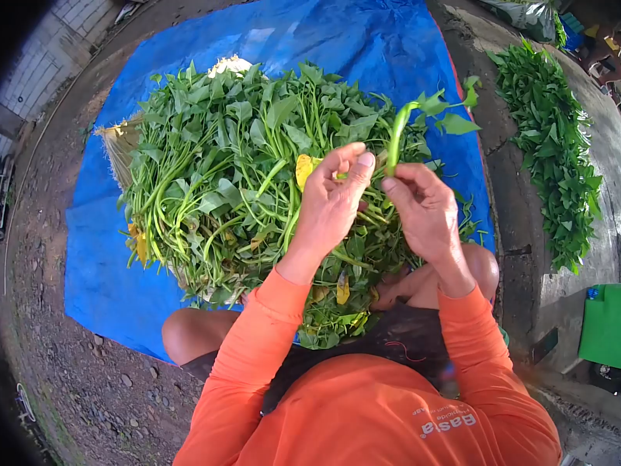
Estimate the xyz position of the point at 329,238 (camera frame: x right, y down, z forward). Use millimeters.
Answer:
(22, 7, 276)

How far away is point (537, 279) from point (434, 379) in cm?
47.3

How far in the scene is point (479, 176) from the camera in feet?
2.545

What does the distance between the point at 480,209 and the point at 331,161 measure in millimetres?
793

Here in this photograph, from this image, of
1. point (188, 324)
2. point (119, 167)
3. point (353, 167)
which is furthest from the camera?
point (119, 167)

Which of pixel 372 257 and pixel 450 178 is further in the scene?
pixel 450 178

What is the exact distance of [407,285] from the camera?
1.686 feet

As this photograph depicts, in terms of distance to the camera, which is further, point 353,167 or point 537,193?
point 537,193

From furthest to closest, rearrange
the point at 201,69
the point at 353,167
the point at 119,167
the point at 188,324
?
the point at 201,69, the point at 119,167, the point at 188,324, the point at 353,167

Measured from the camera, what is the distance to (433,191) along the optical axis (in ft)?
0.834

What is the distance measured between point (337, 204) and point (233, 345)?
0.747 ft

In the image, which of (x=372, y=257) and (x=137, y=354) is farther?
(x=137, y=354)

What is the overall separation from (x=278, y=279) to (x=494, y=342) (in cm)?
33.7

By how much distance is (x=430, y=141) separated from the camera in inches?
32.49

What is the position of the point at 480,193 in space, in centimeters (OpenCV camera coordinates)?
(67.5, -16.6, 77.1)

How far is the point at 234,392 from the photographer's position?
25.3 centimetres

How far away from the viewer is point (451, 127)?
350mm

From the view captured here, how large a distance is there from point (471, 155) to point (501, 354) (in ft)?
2.803

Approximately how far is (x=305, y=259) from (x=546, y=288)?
2.567 feet

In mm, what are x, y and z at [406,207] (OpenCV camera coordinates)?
(115, -32, 271)

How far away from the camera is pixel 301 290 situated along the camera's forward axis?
29.5cm

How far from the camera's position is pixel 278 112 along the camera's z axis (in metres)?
0.492

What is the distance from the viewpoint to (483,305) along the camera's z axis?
264mm
